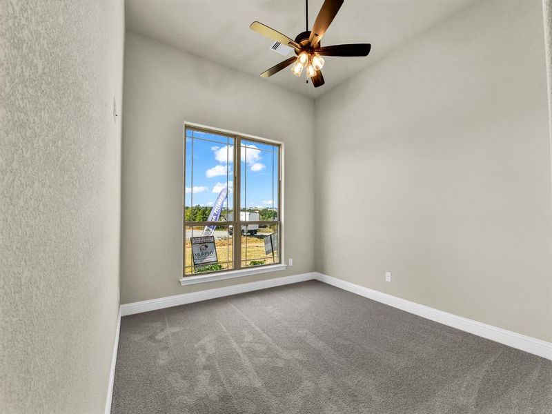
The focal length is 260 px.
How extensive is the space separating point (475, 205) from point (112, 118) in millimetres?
3131

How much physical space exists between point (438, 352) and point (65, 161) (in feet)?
8.99

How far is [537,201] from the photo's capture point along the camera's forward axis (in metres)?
2.15

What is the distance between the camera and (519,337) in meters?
2.21

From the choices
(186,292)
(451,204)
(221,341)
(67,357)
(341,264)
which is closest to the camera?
(67,357)

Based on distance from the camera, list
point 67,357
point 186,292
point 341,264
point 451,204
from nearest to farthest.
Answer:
point 67,357
point 451,204
point 186,292
point 341,264

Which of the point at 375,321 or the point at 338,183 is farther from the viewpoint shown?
the point at 338,183

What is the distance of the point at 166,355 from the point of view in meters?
2.04

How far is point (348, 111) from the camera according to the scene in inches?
152

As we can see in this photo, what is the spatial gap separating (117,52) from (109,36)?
0.65 m

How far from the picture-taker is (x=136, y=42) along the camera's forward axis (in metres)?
2.94

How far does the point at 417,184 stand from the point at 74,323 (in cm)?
323

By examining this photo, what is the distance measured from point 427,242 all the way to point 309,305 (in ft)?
5.09

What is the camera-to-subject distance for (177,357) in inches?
79.3

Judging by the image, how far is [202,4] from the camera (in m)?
2.57

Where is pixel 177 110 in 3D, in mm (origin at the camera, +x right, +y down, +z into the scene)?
(-1219, -1202, 3170)

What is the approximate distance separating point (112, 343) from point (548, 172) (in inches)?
141

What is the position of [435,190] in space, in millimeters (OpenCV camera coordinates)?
(1749, -186, 2811)

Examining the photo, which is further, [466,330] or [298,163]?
[298,163]

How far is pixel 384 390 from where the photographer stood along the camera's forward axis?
167 cm

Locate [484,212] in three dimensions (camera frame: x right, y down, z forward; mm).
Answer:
(1992, 56, 2447)

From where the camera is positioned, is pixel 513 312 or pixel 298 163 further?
pixel 298 163

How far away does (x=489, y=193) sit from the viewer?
2.41 meters
